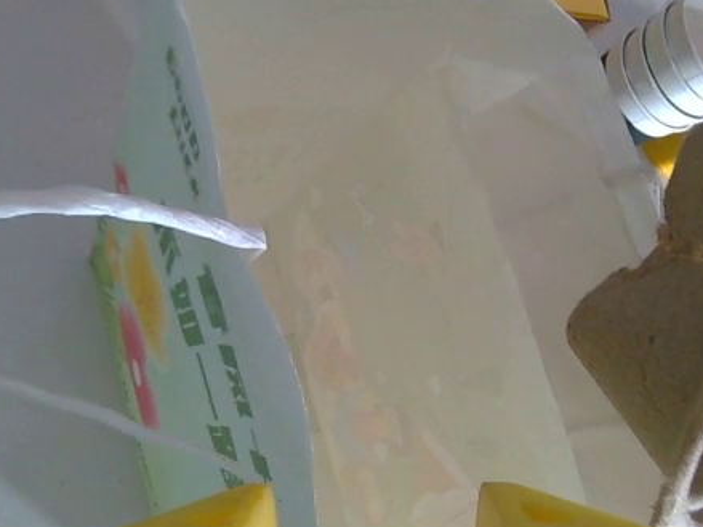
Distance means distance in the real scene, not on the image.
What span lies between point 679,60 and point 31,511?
47.6 centimetres

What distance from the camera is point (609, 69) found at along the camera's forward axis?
46.8 cm

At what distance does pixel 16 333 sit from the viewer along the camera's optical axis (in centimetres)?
33.5

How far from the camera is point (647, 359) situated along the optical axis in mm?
140

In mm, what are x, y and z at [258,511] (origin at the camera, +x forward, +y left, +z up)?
(82, 12, -33)

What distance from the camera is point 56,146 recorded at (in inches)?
14.55

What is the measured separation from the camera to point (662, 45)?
1.404 ft

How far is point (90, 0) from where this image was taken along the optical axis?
0.402 m

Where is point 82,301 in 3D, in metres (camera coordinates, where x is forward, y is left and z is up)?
(0.354, 0.150, -0.022)

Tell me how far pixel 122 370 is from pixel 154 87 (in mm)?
216

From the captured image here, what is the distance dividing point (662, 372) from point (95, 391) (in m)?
0.298

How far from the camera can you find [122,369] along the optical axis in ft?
1.092

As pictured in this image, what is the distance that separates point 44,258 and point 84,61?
127mm

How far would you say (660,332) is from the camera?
0.462ft

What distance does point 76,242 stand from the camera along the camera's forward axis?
0.359 meters

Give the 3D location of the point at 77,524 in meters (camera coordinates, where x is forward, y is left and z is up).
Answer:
(0.323, 0.142, -0.135)
